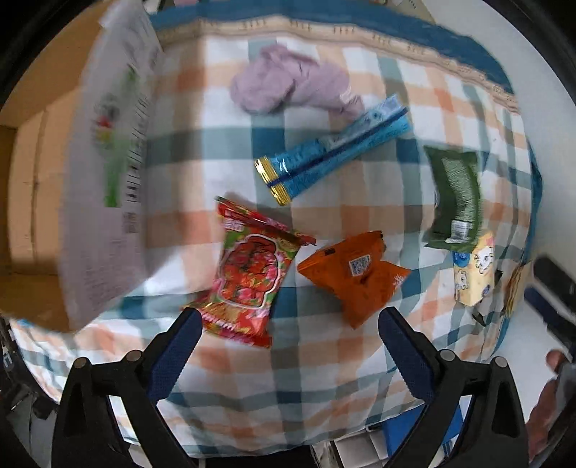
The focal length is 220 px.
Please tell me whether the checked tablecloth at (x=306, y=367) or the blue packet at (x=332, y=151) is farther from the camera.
The checked tablecloth
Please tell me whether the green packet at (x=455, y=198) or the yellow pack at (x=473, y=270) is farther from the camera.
The yellow pack
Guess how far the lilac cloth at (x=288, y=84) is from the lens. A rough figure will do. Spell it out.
Seventeen centimetres
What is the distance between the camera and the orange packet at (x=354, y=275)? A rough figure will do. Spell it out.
Twenty-one centimetres
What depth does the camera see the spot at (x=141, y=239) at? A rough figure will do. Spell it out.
Seventeen centimetres
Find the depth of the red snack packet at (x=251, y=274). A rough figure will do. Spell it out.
Nineteen centimetres
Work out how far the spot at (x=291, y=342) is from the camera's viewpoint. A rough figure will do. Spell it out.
Twenty-two centimetres
